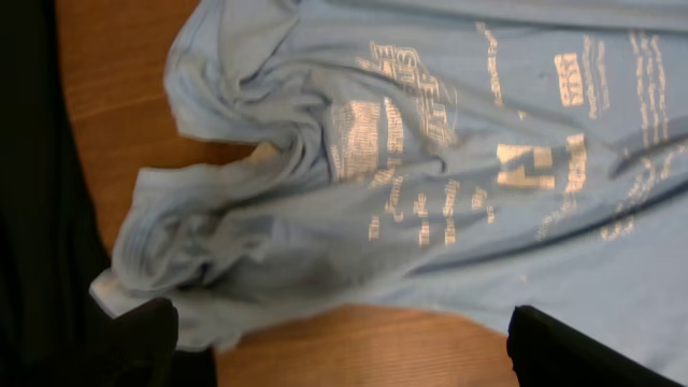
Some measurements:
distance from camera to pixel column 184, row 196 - 0.276 metres
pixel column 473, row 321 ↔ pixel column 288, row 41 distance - 0.275 metres
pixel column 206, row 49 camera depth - 0.265 metres
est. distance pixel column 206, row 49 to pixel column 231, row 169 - 0.093 metres
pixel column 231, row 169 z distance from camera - 0.276 metres
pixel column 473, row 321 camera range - 0.297 metres
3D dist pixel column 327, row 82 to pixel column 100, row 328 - 0.266 metres
